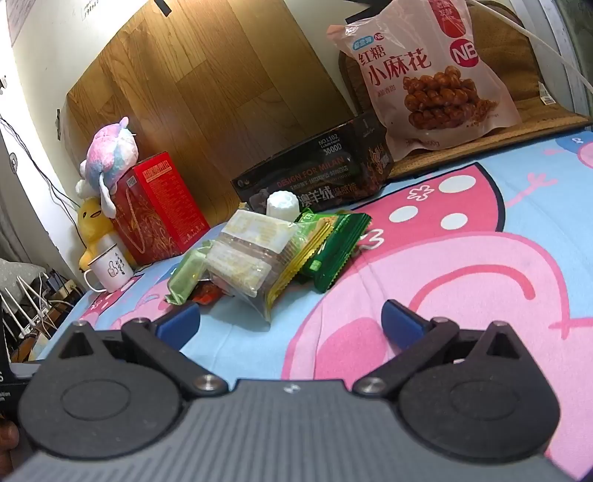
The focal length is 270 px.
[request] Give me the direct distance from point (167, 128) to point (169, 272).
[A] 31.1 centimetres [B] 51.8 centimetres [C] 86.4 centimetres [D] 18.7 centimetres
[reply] [A] 31.1 centimetres
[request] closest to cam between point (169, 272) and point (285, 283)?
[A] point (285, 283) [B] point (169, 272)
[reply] [A] point (285, 283)
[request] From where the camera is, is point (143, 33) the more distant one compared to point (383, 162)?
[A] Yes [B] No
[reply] [A] Yes
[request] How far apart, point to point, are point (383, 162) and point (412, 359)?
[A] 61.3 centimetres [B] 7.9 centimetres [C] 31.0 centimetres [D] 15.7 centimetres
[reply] [C] 31.0 centimetres
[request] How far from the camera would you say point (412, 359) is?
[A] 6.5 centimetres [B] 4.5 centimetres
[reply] [A] 6.5 centimetres
